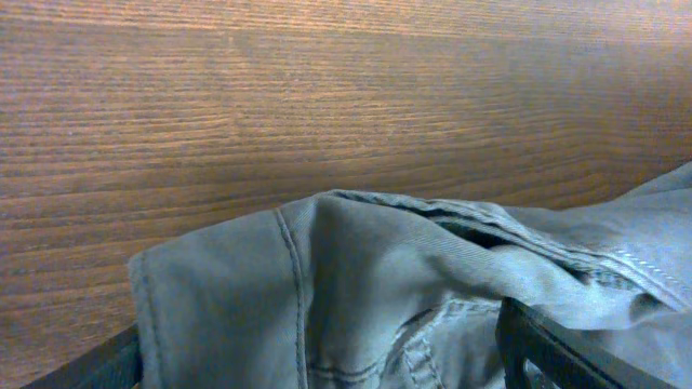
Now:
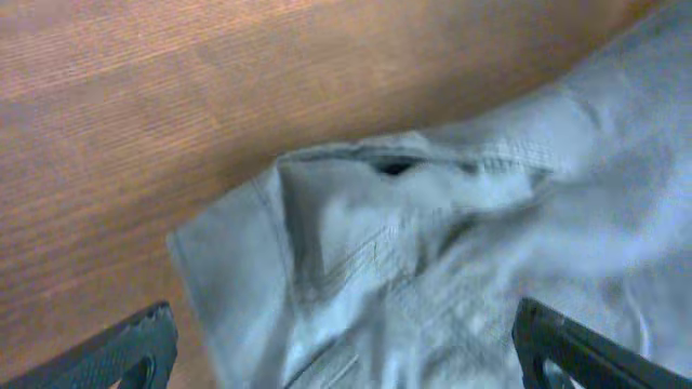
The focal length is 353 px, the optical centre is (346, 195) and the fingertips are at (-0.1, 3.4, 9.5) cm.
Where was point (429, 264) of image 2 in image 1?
[473, 387]
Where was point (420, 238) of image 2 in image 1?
[464, 343]
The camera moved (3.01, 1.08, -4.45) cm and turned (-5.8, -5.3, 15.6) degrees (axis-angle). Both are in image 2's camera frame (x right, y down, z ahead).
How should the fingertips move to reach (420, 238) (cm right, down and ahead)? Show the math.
Same point in image 1: (464, 343)
Lens distortion: small
Corrected for the turn = (464, 343) rotated by (5.8, 5.3, -15.6) degrees = (528, 267)
Parallax in x = 528 - 420 = 108 px
Pixels from centre = 528 - 346 = 182 px
Depth = (focal length · move right - pixels from centre · move ahead) / parallax = (353 · 3.01 - 182 · (-4.45)) / 108 = (1062.53 - (-809.9)) / 108 = 1872.43 / 108 = 17.3 cm
Right of the camera = (x - centre x) · depth / focal length = (420 - 346) · 17.3 / 353 = 3.6 cm
Down from the camera = (y - centre y) · depth / focal length = (238 - 195) · 17.3 / 353 = 2.1 cm
Offset = (right, down, depth) - fingertips = (3.6, 2.1, 17.3) - (-0.1, 3.4, 9.5) = (3.7, -1.3, 7.8) cm
Between the fingers? no
